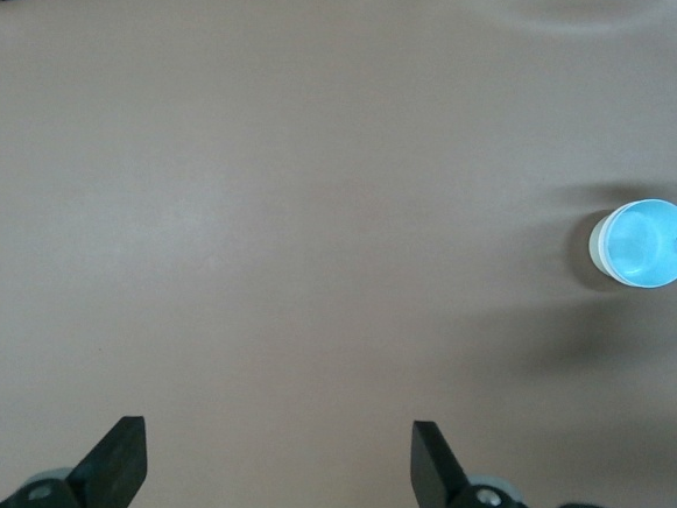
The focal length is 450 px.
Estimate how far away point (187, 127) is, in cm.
68.6
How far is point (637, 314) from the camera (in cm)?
67.2
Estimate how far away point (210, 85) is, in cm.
68.3
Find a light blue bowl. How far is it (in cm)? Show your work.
Pixel: (634, 241)
Edge pixels: (633, 202), (633, 286)
Size in pixels = 286 - 202 = 84 px
True size ≈ 12.1 cm
Depth = focal length · true size / size in pixels = 450 · 12.1 / 84 = 64.8 cm
